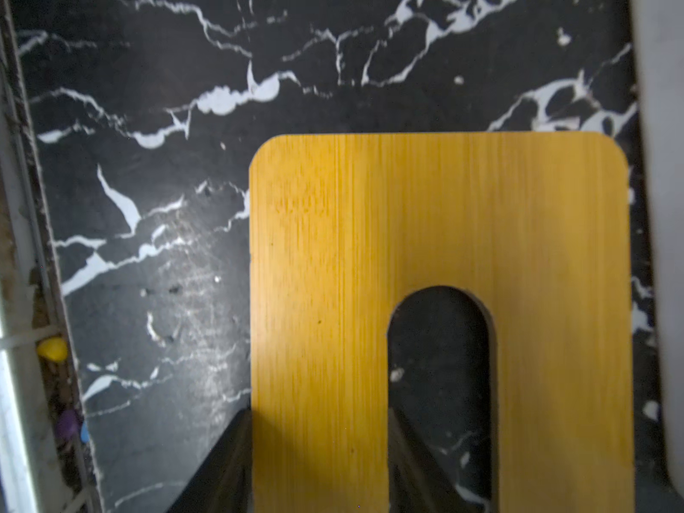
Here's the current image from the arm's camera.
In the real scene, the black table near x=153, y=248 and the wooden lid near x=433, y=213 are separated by 3.7 in, point to point.
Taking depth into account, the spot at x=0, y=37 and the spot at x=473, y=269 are 6.7 in apart.
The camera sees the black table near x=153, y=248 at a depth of 3.6 in.
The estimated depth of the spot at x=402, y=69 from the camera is 4.0 in.
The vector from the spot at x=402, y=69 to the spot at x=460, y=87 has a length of 0.8 in.
